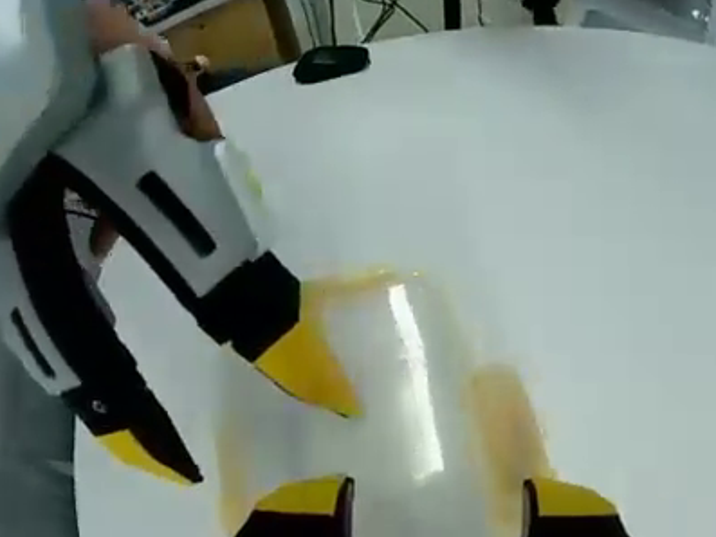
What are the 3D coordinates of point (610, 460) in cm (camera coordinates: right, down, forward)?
(13.7, 10.8, 15.6)

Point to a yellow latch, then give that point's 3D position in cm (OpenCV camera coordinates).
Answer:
(504,415), at (8.0, 8.3, 19.1)

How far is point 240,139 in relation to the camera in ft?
1.370

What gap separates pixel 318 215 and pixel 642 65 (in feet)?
1.631

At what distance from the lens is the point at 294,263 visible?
288 millimetres

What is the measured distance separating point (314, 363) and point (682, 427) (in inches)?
8.57

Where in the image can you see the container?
(401, 411)

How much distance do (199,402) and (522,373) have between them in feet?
0.716

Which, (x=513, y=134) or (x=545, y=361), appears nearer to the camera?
(x=545, y=361)

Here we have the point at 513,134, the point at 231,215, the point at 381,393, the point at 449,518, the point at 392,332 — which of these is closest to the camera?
the point at 231,215

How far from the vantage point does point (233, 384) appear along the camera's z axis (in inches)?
9.64

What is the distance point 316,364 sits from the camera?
11.0 centimetres

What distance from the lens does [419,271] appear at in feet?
0.846

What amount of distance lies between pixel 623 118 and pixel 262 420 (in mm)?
435

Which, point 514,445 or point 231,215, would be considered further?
point 514,445

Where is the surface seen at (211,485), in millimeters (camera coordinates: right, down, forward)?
(-103, 138, 208)

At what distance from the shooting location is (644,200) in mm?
244

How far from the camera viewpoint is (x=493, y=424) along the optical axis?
190 mm

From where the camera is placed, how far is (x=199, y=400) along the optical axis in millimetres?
245
